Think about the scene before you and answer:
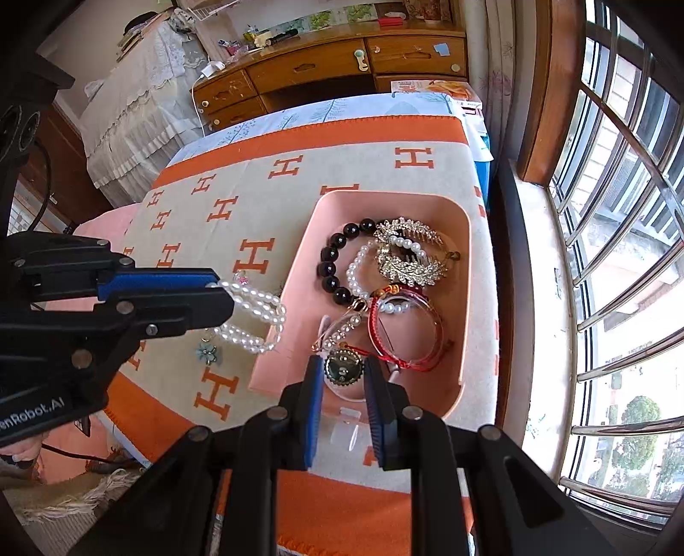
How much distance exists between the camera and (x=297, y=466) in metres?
0.066

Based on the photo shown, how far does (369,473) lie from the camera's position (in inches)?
6.33

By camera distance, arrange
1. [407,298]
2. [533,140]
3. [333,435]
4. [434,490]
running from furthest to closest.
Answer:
[533,140] > [407,298] > [333,435] > [434,490]

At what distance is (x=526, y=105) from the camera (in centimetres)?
47.2

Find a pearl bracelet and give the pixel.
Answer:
(259, 312)

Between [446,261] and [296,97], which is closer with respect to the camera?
[446,261]

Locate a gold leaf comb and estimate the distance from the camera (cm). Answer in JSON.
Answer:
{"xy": [405, 257], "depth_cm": 19.9}

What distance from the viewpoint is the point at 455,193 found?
9.55 inches

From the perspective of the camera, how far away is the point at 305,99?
2.867 ft

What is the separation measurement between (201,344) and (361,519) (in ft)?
0.741

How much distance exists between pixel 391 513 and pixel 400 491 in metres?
0.021

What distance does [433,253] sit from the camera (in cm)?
21.2

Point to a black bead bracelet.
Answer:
(331, 261)

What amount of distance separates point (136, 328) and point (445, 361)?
185 mm

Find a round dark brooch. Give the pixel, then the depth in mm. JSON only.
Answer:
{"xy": [342, 369], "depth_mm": 123}

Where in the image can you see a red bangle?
(405, 332)

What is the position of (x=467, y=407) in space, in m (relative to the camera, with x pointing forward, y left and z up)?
(0.164, -0.091, -0.083)

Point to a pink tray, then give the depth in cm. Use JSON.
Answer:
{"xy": [465, 274], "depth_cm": 17.0}

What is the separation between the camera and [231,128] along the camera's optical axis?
47.9 centimetres

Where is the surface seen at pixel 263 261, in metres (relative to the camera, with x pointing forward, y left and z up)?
(0.267, 0.084, 0.036)

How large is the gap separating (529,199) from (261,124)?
2.497 ft

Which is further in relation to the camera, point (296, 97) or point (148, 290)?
point (296, 97)

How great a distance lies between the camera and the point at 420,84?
0.559 meters
